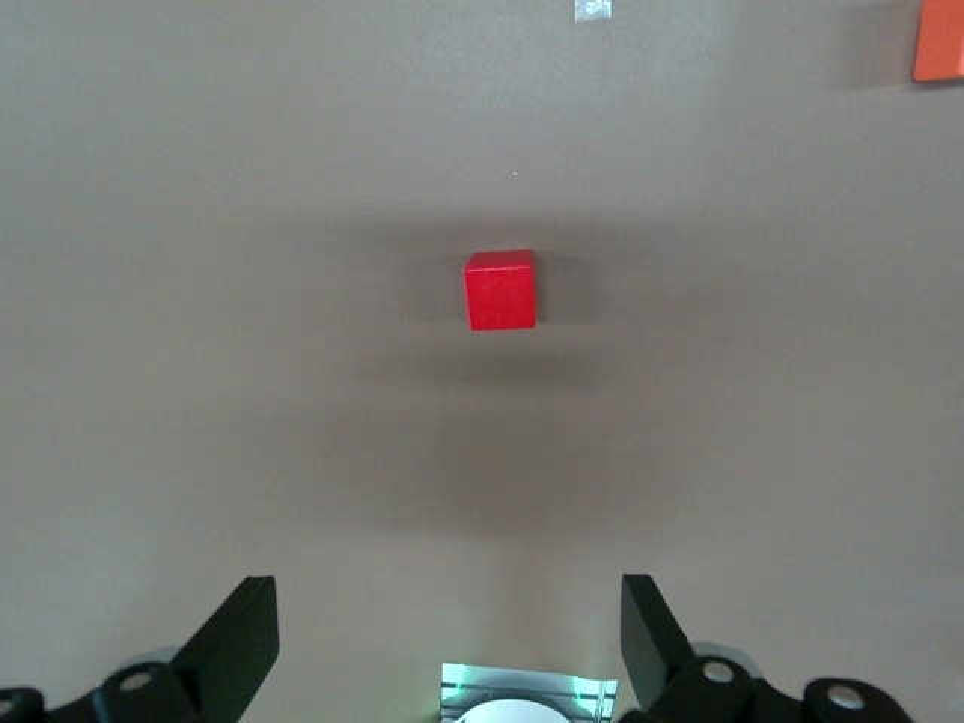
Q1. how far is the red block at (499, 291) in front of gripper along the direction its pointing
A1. It's 27.0 cm.

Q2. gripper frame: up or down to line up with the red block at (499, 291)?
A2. It's up in the gripper's frame.

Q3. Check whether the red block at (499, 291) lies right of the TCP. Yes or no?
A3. Yes.

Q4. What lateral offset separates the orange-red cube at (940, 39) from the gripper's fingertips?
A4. My estimate is 29.5 cm right.

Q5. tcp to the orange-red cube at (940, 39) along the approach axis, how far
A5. Approx. 22.5 cm.

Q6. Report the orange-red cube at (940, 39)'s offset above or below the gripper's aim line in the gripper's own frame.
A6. Shift 25.0 cm up.

